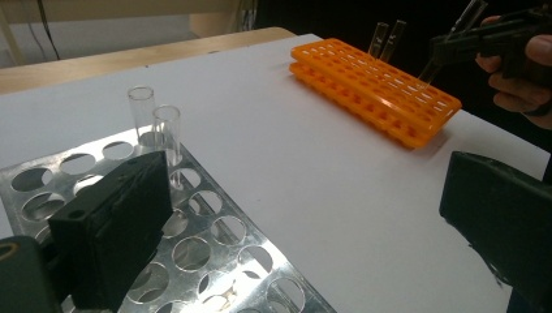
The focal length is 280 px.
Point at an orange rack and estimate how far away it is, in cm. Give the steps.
Location: (393, 101)
Endpoints: (292, 48), (441, 128)
Size in pixels = sqrt((441 - 292)^2 + (128 - 48)^2) = 169 px
Real size: about 23.9 cm
Distance from the camera = focal length * real size / size in pixels = 280 * 23.9 / 169 = 39.6 cm
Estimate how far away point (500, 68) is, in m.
0.30
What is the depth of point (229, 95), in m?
0.40
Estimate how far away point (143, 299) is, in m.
0.12
